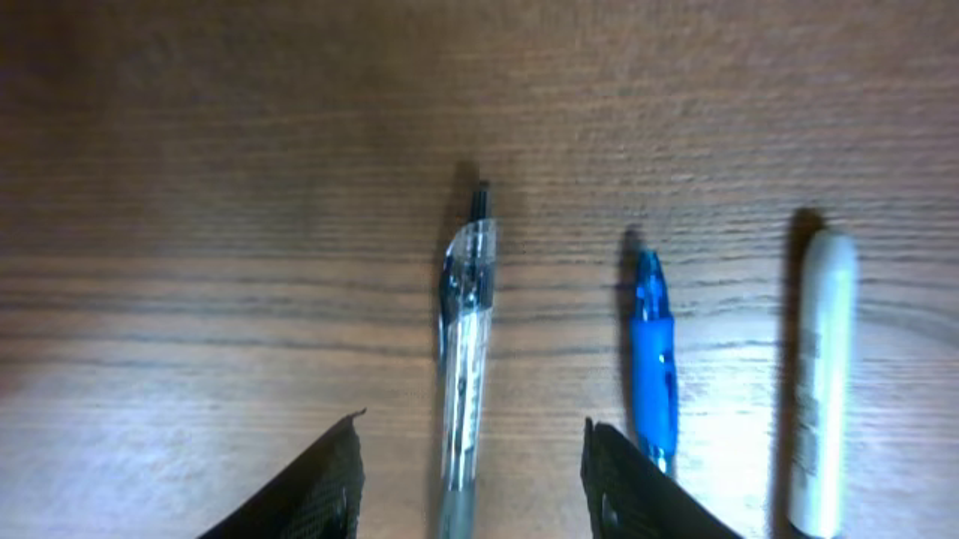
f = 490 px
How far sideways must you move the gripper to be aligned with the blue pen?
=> About 4.7 cm to the right.
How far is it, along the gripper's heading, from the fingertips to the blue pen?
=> Approx. 3.4 cm.
